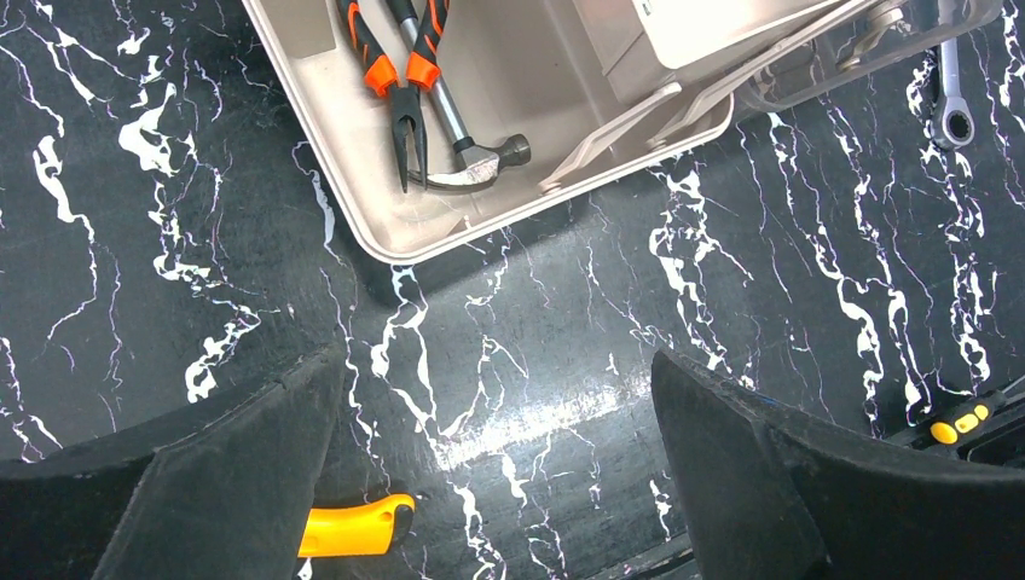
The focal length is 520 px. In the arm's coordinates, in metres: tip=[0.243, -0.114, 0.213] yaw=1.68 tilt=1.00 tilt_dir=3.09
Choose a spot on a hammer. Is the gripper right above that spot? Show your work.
Hammer: pixel (481, 162)
Where the gripper would land: (425, 352)
Offset right in the image ≈ 0.033 m
Offset up in the image ≈ 0.123 m
Image right, in the arm's axes = (cos(yaw), sin(yaw)) = (cos(1.68), sin(1.68)) = (-0.109, 0.994)
Image up, in the arm's axes = (-sin(yaw), cos(yaw)) = (-0.994, -0.109)
Move = offset right * image right + offset up * image up = 0.033 * (-0.109, 0.994) + 0.123 * (-0.994, -0.109) = (-0.126, 0.019) m
New position = tip + move = (0.243, -0.114) + (-0.126, 0.019) = (0.117, -0.095) m
Distance to move = sqrt((-0.126)^2 + 0.019^2) = 0.127 m
Lined up (within 0.02 m)? 0.127 >= 0.02, so no
